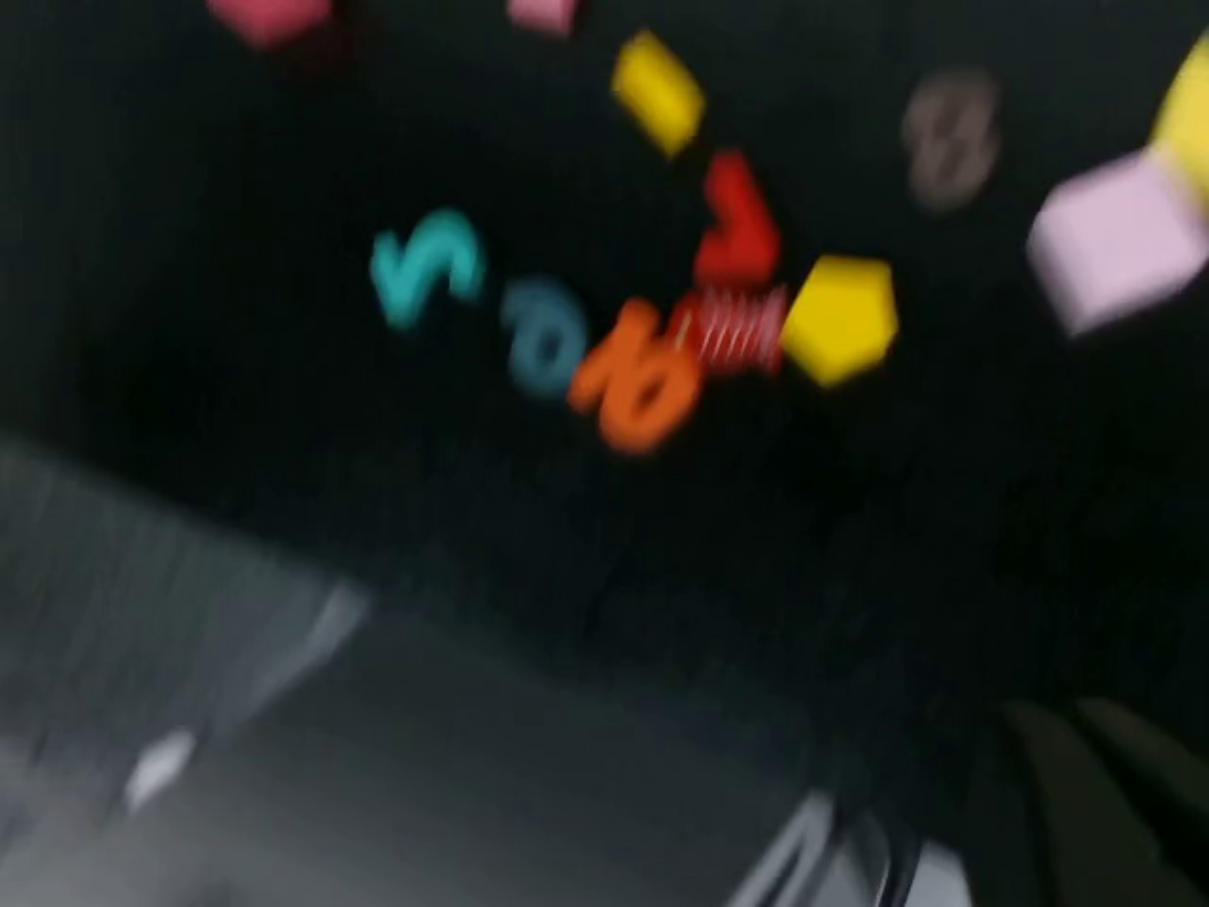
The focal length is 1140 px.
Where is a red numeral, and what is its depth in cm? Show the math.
Position in the image: (741, 222)
Opposite edges: (733, 292), (749, 166)
Apparent size = sqrt((749 - 733)**2 + (292 - 166)**2) = 127 px
Actual size ~ 4.3 cm
Distance = focal length * actual size / apparent size = 1140 * 4.3 / 127 = 38.6 cm
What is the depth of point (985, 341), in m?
0.36
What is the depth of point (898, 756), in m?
0.37
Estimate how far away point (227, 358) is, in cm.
44.1
